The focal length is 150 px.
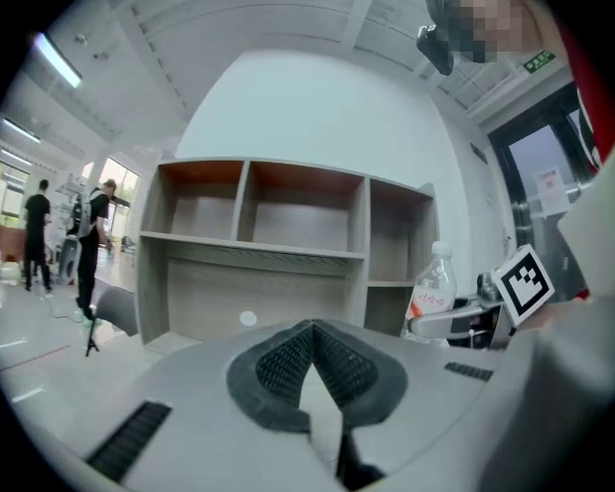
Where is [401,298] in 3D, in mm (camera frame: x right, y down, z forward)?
(342, 190, 474)

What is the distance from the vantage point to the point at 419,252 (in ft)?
1.43

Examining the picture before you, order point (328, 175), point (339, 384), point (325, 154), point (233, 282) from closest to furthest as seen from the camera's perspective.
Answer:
point (339, 384), point (328, 175), point (233, 282), point (325, 154)

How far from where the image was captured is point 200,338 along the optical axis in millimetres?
392

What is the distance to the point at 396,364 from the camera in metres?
0.05

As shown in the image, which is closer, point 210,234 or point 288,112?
point 210,234

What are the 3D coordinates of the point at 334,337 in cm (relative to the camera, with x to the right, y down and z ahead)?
(1.6, 5.5, 8.1)

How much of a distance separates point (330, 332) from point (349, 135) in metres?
0.67

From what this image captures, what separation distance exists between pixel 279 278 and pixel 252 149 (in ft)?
1.47

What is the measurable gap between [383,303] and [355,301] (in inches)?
7.35

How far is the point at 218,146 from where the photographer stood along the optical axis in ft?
1.46

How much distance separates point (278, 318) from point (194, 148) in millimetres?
687

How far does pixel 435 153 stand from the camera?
23.09 inches

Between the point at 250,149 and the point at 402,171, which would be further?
the point at 402,171

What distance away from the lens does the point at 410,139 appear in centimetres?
56.2

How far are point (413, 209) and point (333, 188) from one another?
1.026 ft

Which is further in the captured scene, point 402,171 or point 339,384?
point 402,171

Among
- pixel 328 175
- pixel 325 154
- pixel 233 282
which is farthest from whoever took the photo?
pixel 325 154

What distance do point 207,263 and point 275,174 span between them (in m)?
0.33

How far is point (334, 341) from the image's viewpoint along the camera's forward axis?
0.08 meters

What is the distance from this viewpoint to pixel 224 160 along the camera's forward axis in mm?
320

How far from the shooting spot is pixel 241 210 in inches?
12.57

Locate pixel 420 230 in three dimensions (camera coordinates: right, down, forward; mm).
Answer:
(385, -55, 438)
